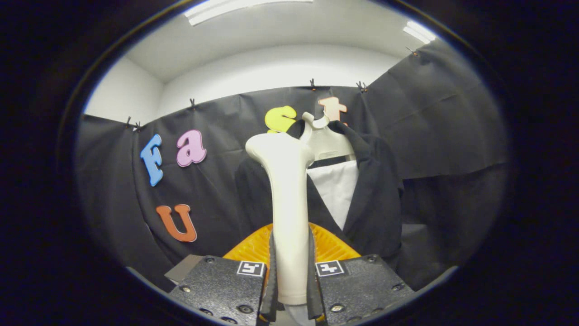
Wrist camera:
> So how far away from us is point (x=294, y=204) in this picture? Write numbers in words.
twelve centimetres
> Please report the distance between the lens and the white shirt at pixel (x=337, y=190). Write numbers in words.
twenty-eight centimetres
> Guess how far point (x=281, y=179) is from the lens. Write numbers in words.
thirteen centimetres
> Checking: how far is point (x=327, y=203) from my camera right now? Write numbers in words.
twenty-eight centimetres
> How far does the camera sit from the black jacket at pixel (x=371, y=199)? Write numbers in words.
twenty-seven centimetres
